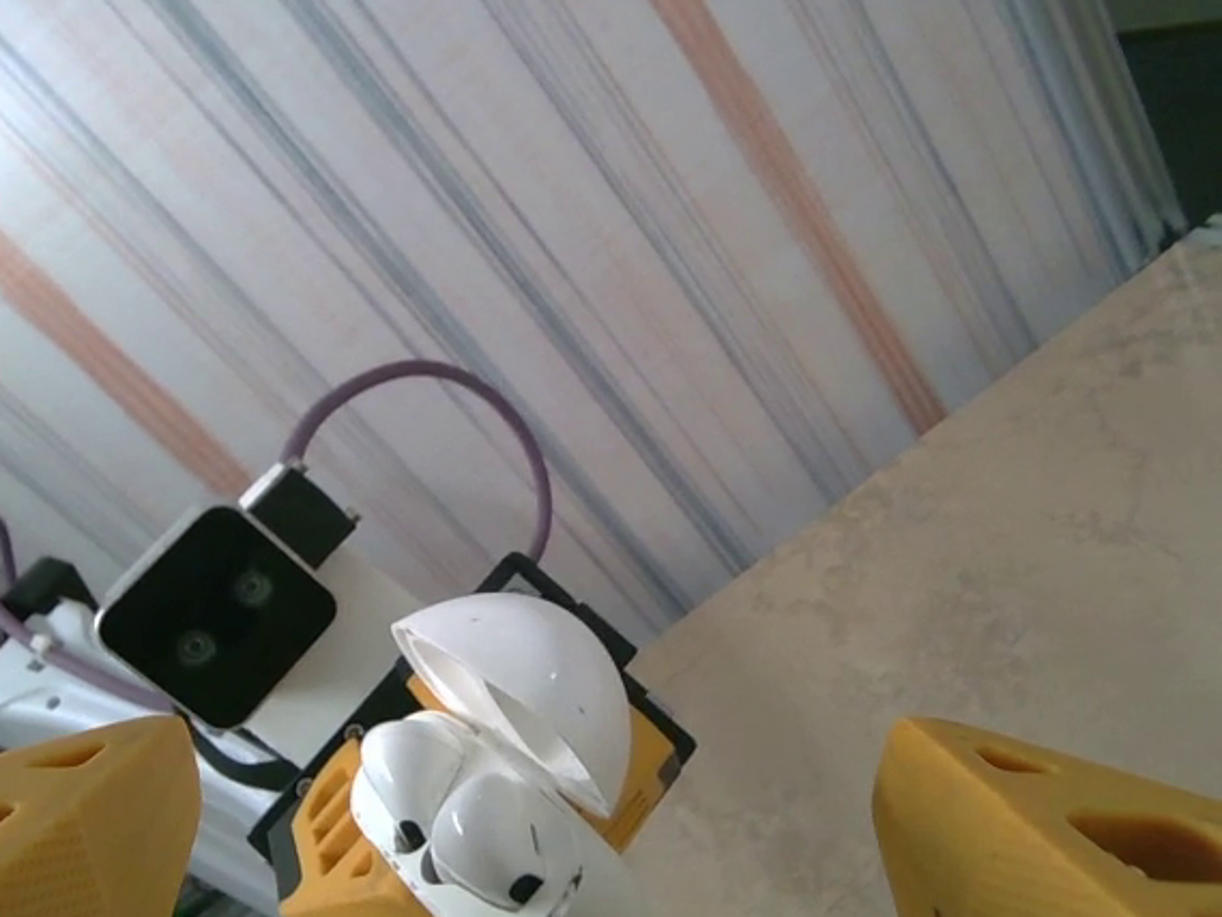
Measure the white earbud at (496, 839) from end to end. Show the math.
Real span ≈ 1.8 cm
Edge pixels: (438, 818), (576, 868)
Apparent span = √((576 − 438)² + (868 − 818)²) = 147 px
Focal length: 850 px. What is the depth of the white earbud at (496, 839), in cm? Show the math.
Distance from the camera = focal length × real span ÷ apparent span = 850 × 1.8 ÷ 147 = 10.4 cm
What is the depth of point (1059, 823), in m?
0.07
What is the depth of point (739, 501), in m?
0.80
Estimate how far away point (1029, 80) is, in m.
0.71
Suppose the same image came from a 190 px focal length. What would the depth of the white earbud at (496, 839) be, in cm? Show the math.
Distance from the camera = focal length × real span ÷ apparent span = 190 × 1.8 ÷ 147 = 2.3 cm
